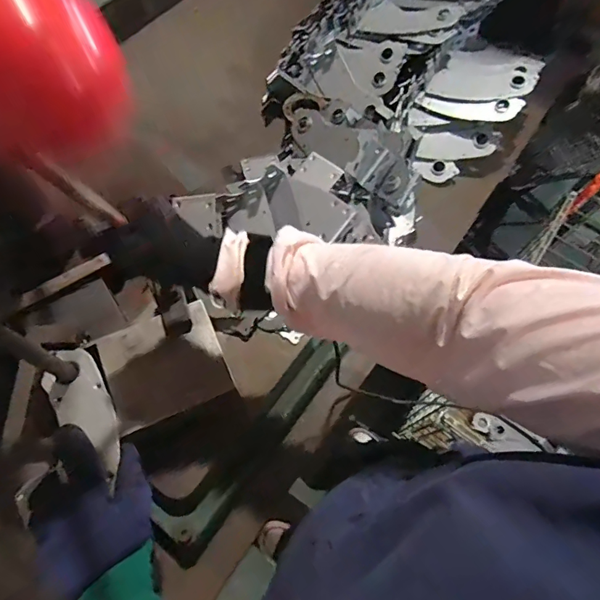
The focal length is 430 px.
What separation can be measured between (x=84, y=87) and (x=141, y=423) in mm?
441

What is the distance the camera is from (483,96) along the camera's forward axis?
0.752m

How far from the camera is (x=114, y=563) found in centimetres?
38.7

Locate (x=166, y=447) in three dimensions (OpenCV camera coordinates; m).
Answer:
(-0.165, 0.182, 0.539)

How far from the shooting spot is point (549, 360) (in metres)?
0.252

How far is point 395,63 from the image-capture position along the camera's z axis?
0.774 m

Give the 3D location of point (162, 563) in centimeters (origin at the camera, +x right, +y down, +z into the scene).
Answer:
(-17.0, 32.6, 54.3)

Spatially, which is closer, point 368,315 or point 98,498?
point 368,315

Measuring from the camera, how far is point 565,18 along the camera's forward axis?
0.939m

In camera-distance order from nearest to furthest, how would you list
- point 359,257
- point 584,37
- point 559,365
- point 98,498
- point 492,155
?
1. point 559,365
2. point 359,257
3. point 98,498
4. point 492,155
5. point 584,37

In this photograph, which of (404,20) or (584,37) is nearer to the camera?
(404,20)

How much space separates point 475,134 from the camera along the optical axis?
76.0cm

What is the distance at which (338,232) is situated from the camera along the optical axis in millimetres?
586

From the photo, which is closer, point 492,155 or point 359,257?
point 359,257

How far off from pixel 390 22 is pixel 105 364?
0.766 meters

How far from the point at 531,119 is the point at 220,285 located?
2.601 ft

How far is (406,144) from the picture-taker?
26.12 inches

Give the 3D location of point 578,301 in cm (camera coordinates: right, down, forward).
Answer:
(16.3, 0.1, 25.4)

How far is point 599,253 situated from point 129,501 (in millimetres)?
1080

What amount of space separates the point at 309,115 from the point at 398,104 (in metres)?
0.180

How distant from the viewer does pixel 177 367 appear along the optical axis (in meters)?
0.490

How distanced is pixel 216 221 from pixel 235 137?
29.3 cm

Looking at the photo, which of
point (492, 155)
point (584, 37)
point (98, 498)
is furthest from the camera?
point (584, 37)
